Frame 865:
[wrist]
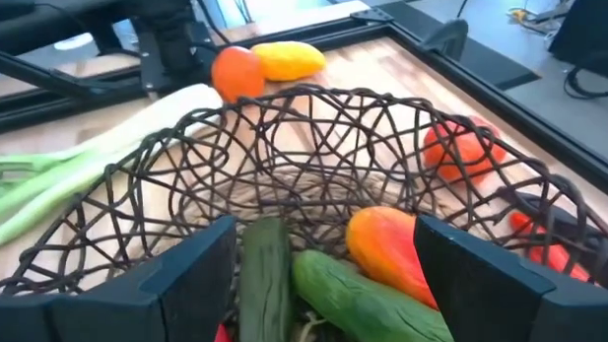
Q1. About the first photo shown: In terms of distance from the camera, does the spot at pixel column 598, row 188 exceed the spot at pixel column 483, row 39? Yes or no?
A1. No

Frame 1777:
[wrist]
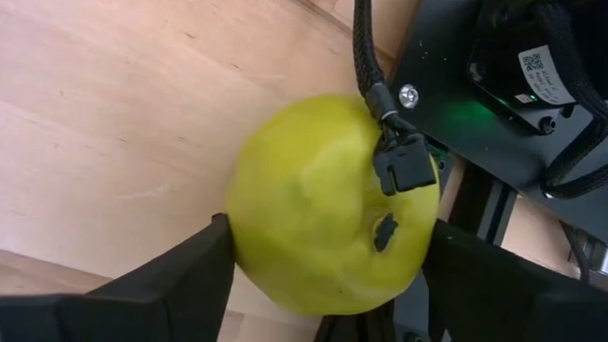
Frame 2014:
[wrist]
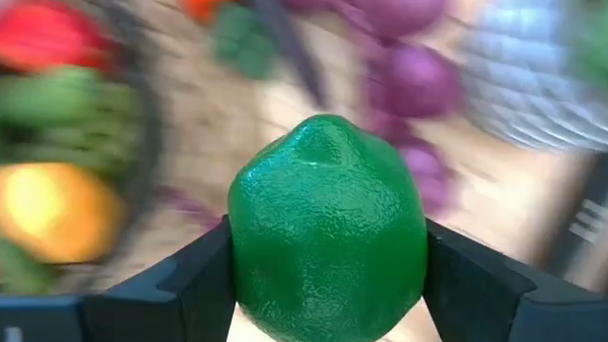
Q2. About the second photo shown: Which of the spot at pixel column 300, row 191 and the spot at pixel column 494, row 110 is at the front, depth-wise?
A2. The spot at pixel column 300, row 191 is in front.

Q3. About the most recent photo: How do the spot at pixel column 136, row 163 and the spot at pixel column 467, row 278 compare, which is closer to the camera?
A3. The spot at pixel column 467, row 278 is closest.

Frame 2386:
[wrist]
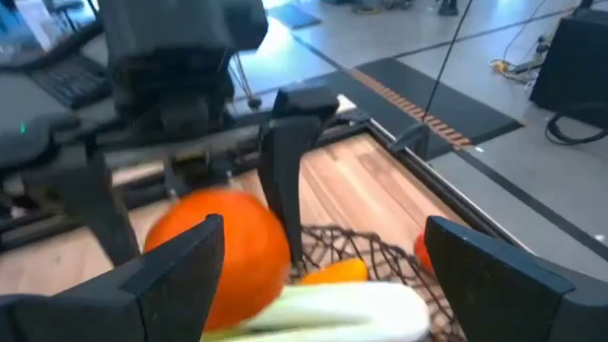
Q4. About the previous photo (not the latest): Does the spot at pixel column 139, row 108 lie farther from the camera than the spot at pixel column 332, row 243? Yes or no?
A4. Yes

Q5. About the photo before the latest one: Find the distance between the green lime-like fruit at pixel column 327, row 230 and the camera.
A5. It's about 7.8 cm away.

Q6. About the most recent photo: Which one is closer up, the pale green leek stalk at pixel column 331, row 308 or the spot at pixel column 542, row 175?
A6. The pale green leek stalk at pixel column 331, row 308 is closest.

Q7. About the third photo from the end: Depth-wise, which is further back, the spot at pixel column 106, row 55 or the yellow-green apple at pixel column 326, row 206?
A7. The spot at pixel column 106, row 55, I'd say.

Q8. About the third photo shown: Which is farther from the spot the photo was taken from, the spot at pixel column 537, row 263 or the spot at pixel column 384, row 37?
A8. The farther one is the spot at pixel column 537, row 263.

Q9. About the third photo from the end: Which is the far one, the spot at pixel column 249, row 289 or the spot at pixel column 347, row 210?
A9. Farther: the spot at pixel column 249, row 289

